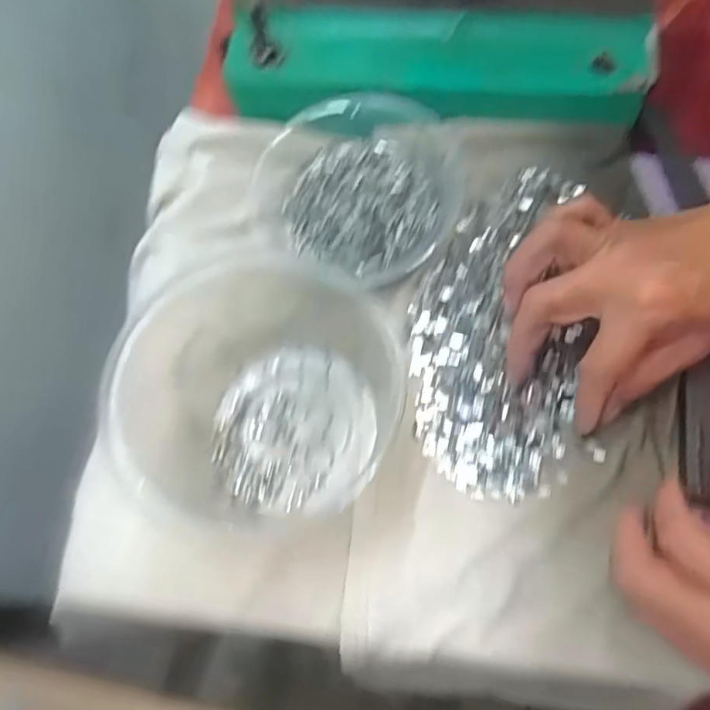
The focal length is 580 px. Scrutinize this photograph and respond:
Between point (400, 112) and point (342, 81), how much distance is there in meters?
0.042

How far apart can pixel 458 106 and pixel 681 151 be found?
0.498 feet

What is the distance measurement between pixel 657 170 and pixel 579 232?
0.146 m

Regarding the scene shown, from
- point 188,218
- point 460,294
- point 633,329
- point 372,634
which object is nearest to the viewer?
point 633,329

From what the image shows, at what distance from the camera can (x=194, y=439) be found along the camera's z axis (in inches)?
13.74

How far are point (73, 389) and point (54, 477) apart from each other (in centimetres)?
8.9

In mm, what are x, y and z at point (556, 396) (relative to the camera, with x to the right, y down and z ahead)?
(115, 24, 322)

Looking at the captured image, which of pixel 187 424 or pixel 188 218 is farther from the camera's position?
pixel 188 218

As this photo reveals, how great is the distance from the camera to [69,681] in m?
0.276

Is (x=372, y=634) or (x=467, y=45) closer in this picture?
(x=372, y=634)

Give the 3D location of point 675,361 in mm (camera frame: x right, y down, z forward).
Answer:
(159, 3, 279)

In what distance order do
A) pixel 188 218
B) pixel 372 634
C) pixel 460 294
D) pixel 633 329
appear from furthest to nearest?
pixel 188 218 > pixel 460 294 > pixel 372 634 > pixel 633 329

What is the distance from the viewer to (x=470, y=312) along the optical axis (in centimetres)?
33.6

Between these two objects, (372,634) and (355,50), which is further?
(355,50)

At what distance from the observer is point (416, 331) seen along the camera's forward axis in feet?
1.143

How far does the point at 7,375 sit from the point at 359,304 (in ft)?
1.363

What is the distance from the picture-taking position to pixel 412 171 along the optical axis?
0.366 metres

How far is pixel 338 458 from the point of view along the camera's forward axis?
0.336 metres

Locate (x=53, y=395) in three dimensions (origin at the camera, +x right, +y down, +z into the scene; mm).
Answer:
(-298, 43, 601)

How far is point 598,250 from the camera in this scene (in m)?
0.271

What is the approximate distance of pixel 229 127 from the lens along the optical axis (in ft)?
1.357

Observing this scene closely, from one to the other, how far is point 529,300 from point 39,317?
507mm

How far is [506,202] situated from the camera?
367 mm
